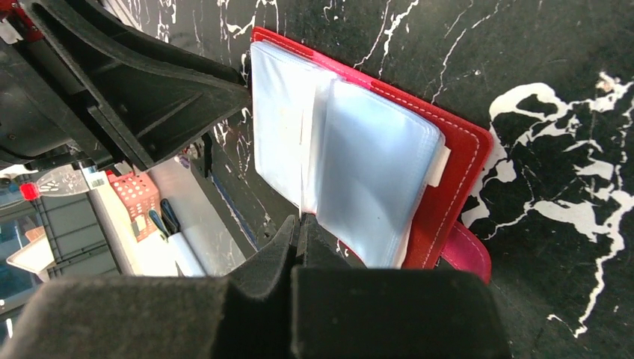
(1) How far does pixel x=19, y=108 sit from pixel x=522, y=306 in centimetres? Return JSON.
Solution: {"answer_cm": 25.1}
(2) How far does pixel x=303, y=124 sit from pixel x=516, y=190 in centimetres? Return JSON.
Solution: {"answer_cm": 10.7}
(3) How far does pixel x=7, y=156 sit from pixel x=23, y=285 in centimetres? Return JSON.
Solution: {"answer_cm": 277.4}
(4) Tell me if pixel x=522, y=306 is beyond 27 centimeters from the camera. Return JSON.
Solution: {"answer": false}
